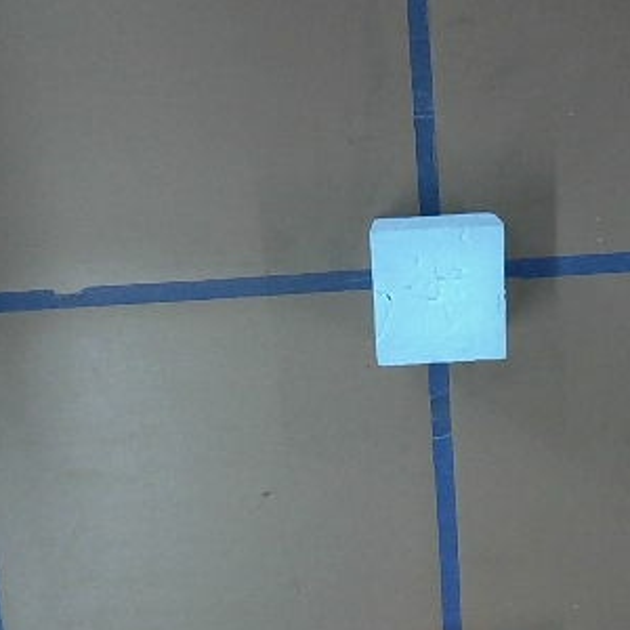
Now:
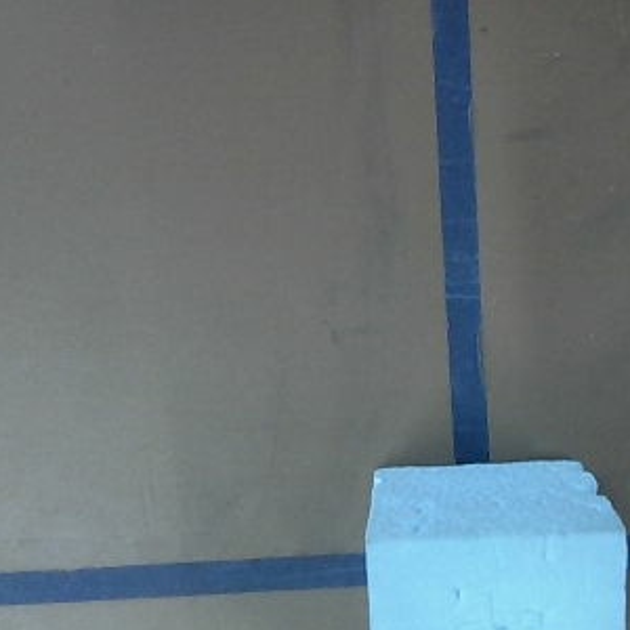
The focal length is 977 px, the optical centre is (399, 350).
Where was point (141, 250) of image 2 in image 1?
[239, 90]
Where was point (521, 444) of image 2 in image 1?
[458, 205]
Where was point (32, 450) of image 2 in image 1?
[177, 209]
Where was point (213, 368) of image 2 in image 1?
[280, 160]
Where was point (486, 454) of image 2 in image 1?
[438, 211]
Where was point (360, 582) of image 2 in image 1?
[366, 285]
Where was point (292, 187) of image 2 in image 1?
[325, 53]
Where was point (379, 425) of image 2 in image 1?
[376, 193]
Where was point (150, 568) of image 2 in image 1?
[245, 278]
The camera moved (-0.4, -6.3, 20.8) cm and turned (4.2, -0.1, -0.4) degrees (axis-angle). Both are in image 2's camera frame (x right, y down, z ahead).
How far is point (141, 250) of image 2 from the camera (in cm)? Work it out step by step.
Same point in image 1: (239, 90)
Lens distortion: small
Corrected for the turn = (239, 90) rotated by (-4.2, 0.1, 0.4) degrees = (245, 164)
Parallax in x = 245 - 141 = 104 px
Pixels from centre = 245 - 399 = -154 px
Depth = (focal length × move right - pixels from centre × move ahead) / parallax = (977 × (-0.4) - (-154) × 20.8) / 104 = (-390.8 - (-3203.2)) / 104 = 2812.4 / 104 = 27.0 cm
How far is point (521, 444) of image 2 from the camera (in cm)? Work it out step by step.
Same point in image 1: (458, 205)
Lens distortion: small
Corrected for the turn = (458, 205) rotated by (-4.2, 0.1, 0.4) degrees = (460, 278)
Parallax in y = 278 - 444 = -166 px
Pixels from centre = 278 - 350 = -72 px
Depth = (focal length × move down - pixels from centre × move ahead) / parallax = (977 × (-6.3) - (-72) × 20.8) / (-166) = (-6155.1 - (-1497.6)) / (-166) = -4657.5 / (-166) = 28.1 cm
